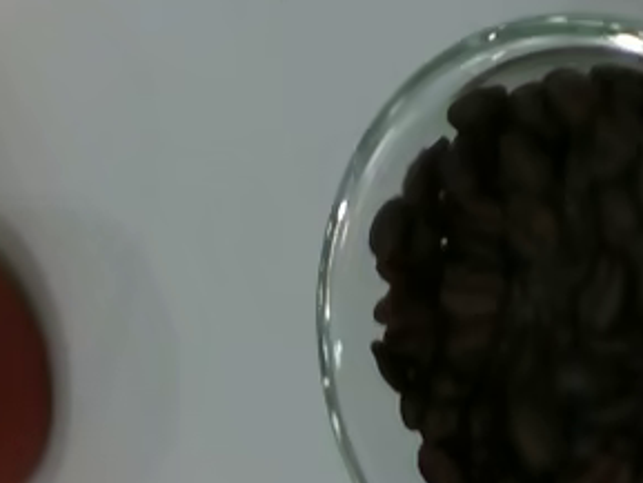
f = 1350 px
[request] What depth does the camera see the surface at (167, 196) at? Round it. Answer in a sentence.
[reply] The estimated depth of the surface at (167, 196) from the camera is 35 cm.
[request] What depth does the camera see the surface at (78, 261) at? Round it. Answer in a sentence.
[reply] The estimated depth of the surface at (78, 261) from the camera is 38 cm.
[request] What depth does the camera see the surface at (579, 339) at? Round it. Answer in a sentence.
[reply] The estimated depth of the surface at (579, 339) from the camera is 19 cm.
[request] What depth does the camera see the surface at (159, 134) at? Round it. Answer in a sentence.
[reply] The estimated depth of the surface at (159, 134) from the camera is 35 cm.
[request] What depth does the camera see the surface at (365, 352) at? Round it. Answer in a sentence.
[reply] The estimated depth of the surface at (365, 352) from the camera is 21 cm.
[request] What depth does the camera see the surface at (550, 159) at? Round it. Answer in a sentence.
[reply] The estimated depth of the surface at (550, 159) from the camera is 19 cm.
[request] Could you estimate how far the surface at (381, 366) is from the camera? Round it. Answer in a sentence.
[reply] The surface at (381, 366) is at a depth of 21 cm.
